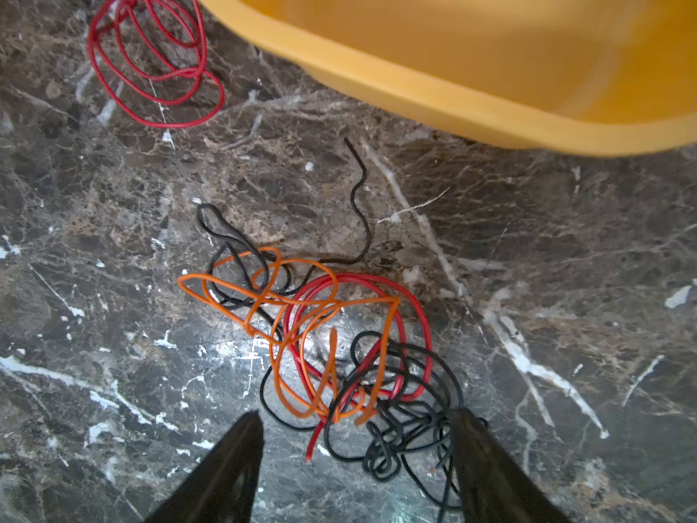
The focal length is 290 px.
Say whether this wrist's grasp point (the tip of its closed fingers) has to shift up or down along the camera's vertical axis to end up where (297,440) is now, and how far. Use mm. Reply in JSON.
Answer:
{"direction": "down", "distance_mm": 44}

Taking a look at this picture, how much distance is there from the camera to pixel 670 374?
0.126m

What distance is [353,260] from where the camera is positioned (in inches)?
5.55

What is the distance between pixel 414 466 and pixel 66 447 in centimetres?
22.3

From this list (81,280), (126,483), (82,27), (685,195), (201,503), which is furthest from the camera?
(126,483)

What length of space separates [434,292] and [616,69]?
10.5cm

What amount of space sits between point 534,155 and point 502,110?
75 mm

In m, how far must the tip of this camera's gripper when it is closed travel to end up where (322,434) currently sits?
0.079

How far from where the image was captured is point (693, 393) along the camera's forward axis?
12.6 cm

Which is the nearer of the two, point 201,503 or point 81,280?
point 201,503

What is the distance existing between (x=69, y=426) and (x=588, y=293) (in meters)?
0.304

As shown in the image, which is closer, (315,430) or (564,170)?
(564,170)

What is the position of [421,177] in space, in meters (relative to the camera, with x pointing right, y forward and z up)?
(0.033, 0.130, 0.035)

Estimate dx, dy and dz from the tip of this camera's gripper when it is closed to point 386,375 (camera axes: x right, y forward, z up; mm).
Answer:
(17, 53, -4)

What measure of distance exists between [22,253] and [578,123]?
264 mm

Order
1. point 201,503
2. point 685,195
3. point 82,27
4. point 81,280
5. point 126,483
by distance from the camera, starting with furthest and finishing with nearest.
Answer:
point 126,483
point 81,280
point 82,27
point 685,195
point 201,503

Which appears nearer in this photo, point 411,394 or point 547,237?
point 547,237

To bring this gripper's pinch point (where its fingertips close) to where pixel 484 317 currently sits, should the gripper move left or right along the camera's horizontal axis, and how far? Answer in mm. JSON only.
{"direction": "right", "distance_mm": 62}

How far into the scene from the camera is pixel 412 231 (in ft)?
0.442

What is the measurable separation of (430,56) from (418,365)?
0.129 metres

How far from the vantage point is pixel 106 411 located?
185 mm

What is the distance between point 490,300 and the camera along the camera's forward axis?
134mm

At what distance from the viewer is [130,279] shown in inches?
6.50

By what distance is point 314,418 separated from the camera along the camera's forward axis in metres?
0.161

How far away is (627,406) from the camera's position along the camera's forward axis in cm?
13.2

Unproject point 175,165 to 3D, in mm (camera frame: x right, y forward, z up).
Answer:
(-87, 149, 45)

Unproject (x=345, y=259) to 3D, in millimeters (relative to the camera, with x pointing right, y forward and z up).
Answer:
(-1, 142, 1)
